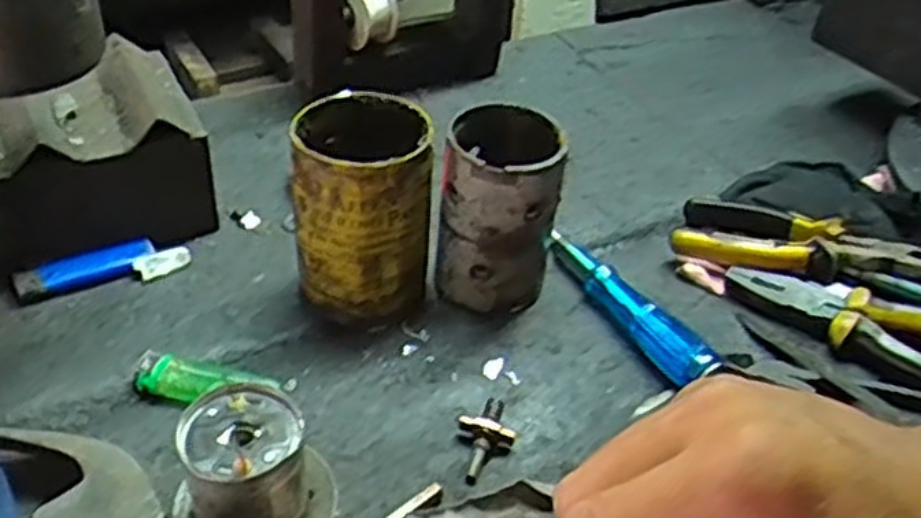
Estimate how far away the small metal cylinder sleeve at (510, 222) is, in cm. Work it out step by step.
Endpoints: (513, 104), (483, 313)
Physical size ≈ 12.2 cm
Size in the image = √((513 − 483)² + (313 − 104)²) = 211 px
Focal length ≈ 930 px
Distance from the camera = focal length × physical size ÷ size in the image = 930 × 12.2 ÷ 211 = 53.8 cm
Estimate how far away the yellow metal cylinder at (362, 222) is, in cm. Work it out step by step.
Endpoints: (361, 90), (361, 326)
Physical size ≈ 13.3 cm
Size in the image = 326 − 90 = 236 px
Distance from the camera = focal length × physical size ÷ size in the image = 930 × 13.3 ÷ 236 = 52.4 cm
